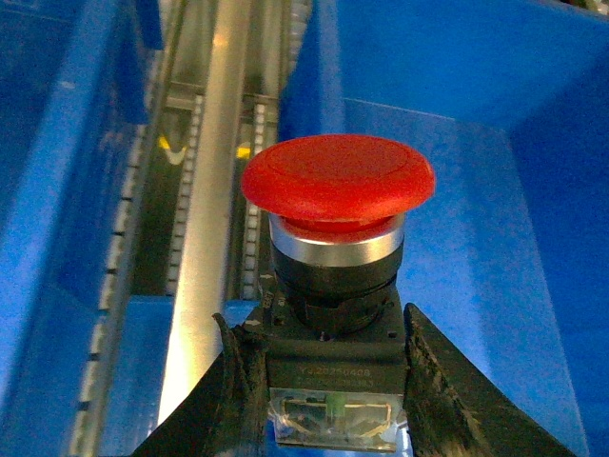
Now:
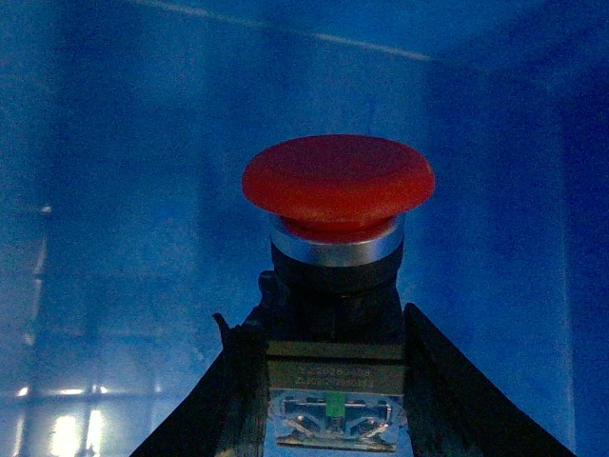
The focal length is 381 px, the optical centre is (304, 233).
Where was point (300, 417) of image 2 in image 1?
moved
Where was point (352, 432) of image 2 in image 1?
moved
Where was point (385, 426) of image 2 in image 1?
moved
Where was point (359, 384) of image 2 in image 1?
moved
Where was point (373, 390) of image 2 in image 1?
moved
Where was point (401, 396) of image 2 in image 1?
on the gripper
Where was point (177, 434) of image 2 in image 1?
on the gripper
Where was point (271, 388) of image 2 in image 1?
on the gripper
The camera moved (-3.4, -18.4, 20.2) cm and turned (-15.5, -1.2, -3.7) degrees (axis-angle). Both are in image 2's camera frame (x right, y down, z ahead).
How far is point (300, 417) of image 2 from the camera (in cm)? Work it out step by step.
In image 1: it moved, so can't triangulate
Depth ≈ 9.3 cm
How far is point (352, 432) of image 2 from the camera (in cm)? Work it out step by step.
In image 1: it moved, so can't triangulate
Depth ≈ 9.4 cm
